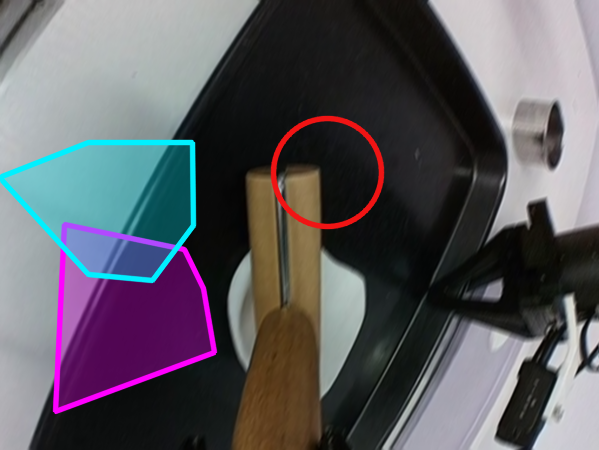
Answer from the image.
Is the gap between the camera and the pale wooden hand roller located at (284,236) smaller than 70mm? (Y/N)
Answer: N.
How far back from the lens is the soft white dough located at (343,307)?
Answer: Roughly 233mm.
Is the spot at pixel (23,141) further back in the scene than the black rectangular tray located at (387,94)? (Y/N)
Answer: N.
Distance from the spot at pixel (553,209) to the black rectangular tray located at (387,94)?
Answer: Roughly 410mm.
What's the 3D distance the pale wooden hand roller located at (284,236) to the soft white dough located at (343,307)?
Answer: Roughly 99mm.
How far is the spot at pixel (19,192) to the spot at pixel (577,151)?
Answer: Roughly 714mm.
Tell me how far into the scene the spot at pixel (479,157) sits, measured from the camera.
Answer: Roughly 298mm.
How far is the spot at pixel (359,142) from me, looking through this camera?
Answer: Roughly 218mm.
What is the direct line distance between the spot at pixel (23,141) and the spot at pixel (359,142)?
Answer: Roughly 164mm.
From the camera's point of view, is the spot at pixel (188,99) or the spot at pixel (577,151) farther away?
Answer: The spot at pixel (577,151).
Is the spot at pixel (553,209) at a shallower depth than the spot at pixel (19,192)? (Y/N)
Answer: N.
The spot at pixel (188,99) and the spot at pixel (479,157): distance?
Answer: Roughly 236mm.
